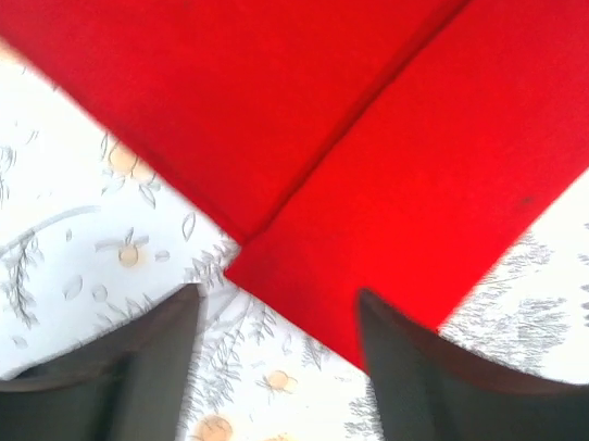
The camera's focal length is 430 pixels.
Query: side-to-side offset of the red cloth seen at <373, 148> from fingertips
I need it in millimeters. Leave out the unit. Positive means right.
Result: 42
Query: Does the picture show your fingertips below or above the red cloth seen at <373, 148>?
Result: below
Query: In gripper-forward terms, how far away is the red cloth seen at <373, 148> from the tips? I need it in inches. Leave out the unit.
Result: 3
